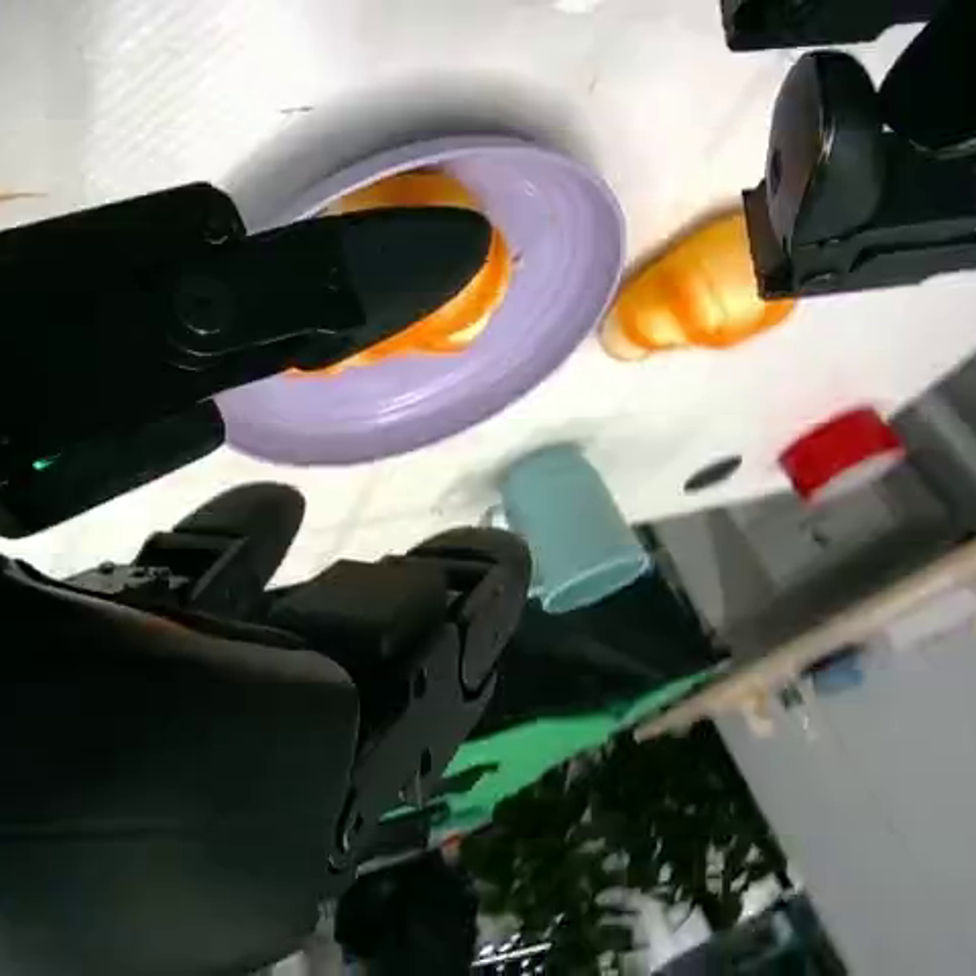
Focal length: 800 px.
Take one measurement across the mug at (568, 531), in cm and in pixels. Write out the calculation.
True span: about 12.1 cm
Opposite edges: (528, 452), (602, 599)
Span in the image = sqrt((602 - 528)^2 + (599 - 452)^2) = 165 px
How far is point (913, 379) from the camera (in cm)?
68.7
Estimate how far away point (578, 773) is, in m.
3.844
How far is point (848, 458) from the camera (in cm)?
67.9
